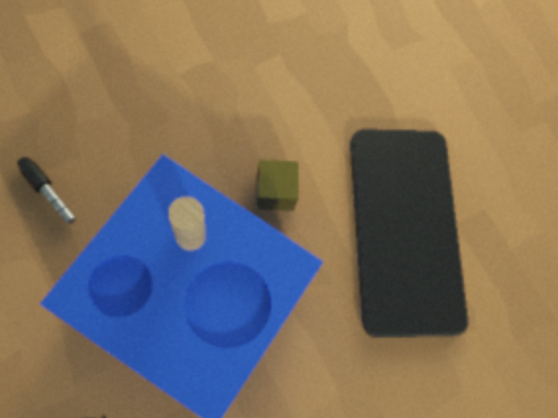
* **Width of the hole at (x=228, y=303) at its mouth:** 4 centimetres
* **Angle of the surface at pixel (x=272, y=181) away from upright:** 90 degrees
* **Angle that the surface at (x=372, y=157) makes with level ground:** 0 degrees
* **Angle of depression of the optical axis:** 72 degrees
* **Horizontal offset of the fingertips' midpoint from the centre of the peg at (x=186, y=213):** 9 centimetres
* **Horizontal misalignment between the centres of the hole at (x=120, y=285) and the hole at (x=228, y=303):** 6 centimetres
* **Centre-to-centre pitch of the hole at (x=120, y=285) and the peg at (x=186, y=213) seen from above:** 4 centimetres
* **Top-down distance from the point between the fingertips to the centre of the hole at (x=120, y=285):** 8 centimetres
